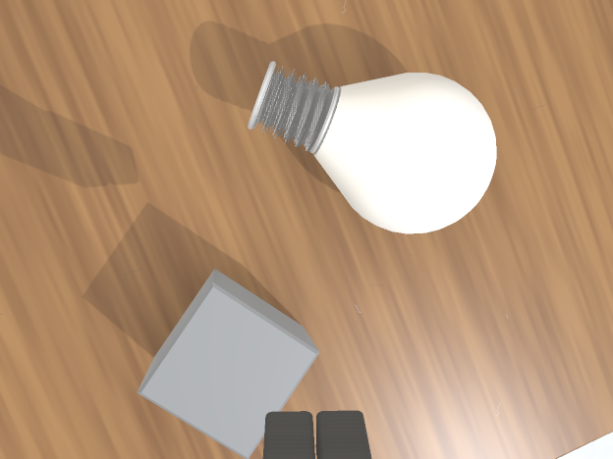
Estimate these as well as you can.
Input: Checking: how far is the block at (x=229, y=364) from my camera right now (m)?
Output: 0.180 metres
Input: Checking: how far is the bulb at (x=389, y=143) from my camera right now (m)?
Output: 0.175 metres
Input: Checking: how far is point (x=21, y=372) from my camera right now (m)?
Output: 0.212 metres
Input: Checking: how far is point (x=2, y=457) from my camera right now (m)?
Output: 0.212 metres
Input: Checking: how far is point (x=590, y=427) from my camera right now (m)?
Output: 0.249 metres
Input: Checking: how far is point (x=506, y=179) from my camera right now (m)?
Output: 0.239 metres
